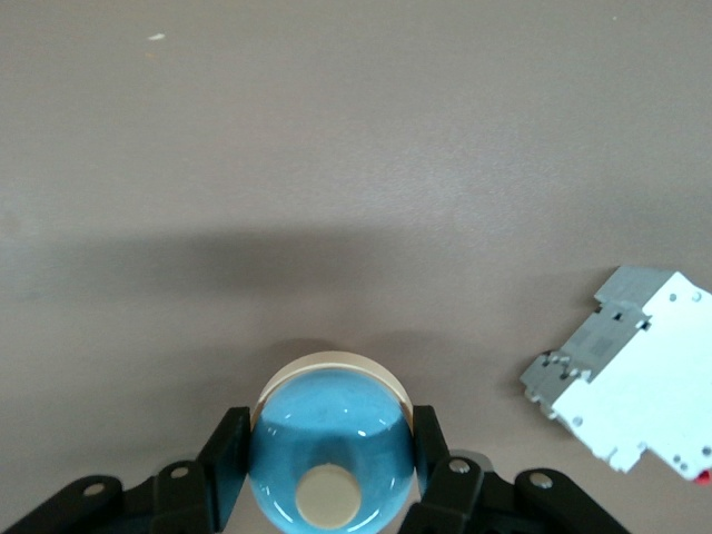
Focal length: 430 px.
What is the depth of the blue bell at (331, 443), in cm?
14.1
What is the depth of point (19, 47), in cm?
18.7
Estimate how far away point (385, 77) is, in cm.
19.0
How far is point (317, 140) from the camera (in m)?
0.192
